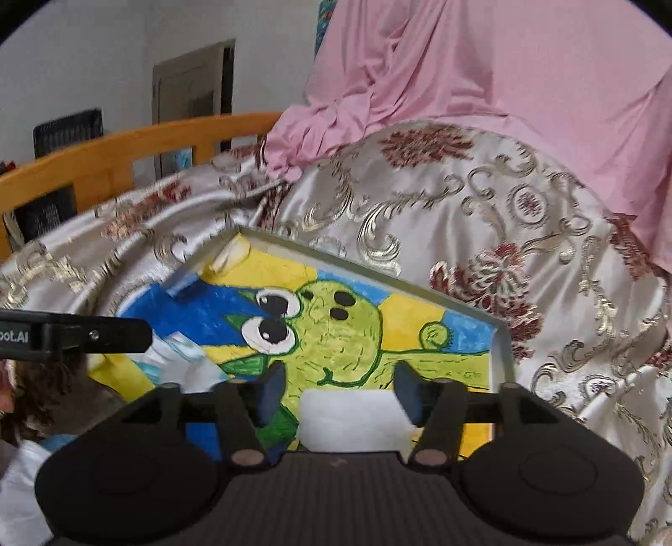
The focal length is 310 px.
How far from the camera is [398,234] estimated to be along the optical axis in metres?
0.357

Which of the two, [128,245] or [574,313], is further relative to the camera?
[574,313]

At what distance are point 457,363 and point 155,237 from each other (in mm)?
346

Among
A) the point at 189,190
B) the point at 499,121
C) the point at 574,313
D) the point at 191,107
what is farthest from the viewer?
the point at 191,107

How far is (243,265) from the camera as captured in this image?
13.50 inches

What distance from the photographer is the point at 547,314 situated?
294 mm

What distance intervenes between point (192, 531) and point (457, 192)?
1.320ft

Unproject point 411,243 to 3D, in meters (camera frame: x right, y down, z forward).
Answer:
(0.083, -0.057, 0.353)

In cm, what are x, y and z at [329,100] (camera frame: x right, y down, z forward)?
(-3.0, -55.8, 78.1)

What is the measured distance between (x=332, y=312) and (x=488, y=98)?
0.627m

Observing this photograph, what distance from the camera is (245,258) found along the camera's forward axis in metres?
0.349

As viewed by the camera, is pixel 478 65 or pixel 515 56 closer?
pixel 515 56

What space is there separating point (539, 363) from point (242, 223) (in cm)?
40.6

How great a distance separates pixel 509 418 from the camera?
2.69 inches

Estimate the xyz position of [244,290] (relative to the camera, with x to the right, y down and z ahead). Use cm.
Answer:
(-10.1, -0.3, 32.0)

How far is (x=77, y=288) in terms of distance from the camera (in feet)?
0.745

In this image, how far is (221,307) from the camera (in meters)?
0.299

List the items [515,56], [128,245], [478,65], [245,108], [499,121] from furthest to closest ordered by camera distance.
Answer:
[245,108] → [478,65] → [515,56] → [499,121] → [128,245]

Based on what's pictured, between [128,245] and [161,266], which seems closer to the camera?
[128,245]

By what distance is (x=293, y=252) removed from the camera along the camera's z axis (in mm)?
357

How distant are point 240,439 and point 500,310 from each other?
1.084 feet

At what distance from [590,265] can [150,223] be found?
19.57 inches

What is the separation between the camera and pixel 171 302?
26.5 centimetres
